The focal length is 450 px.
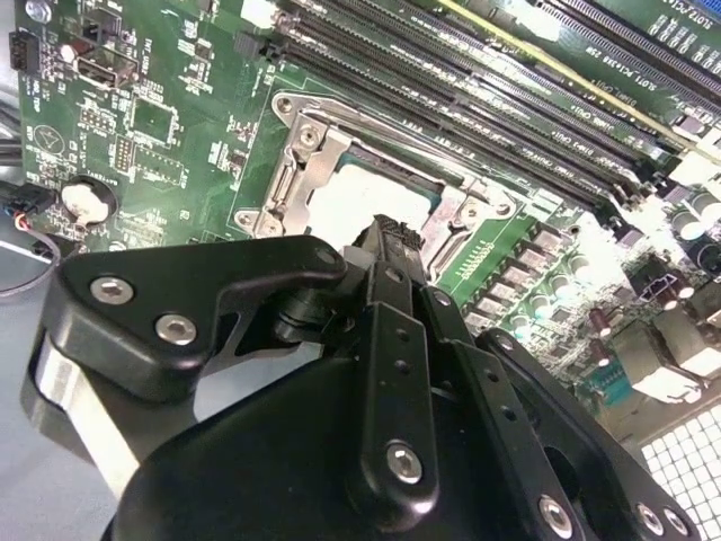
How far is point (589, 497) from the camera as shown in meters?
0.086

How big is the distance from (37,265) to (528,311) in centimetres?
23.6

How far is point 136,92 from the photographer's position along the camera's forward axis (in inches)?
6.55

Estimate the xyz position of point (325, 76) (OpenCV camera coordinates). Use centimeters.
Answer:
(-1.2, -6.7, 15.5)

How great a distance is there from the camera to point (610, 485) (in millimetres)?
82

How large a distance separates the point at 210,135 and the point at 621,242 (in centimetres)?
16.1

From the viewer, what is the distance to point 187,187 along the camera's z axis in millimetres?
190

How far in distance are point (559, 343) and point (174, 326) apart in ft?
0.674

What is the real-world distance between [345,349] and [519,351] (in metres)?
0.050

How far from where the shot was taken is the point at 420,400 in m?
0.076

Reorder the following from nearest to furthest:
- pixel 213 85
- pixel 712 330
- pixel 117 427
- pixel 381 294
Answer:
pixel 117 427 → pixel 381 294 → pixel 213 85 → pixel 712 330

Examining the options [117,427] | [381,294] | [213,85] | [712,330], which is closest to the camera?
[117,427]

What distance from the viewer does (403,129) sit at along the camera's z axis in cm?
16.3

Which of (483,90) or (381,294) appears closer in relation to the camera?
(381,294)

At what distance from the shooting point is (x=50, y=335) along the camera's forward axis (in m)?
0.069

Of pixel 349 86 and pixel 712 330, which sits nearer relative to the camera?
pixel 349 86

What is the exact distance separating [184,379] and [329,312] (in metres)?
0.047

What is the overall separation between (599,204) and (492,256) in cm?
4.6

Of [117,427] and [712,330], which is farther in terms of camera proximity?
[712,330]

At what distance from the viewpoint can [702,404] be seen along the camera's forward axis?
19.1 cm

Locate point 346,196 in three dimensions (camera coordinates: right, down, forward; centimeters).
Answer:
(-0.5, -2.8, 17.7)

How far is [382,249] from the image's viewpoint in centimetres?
13.6

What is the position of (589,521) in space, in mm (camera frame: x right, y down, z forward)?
(43, 47, 83)
